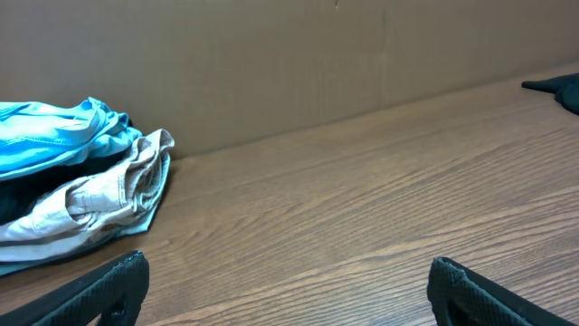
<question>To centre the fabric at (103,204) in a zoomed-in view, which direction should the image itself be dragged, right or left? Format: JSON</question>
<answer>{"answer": "right"}</answer>
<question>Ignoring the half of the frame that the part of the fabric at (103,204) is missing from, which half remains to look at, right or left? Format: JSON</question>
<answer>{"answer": "left"}</answer>
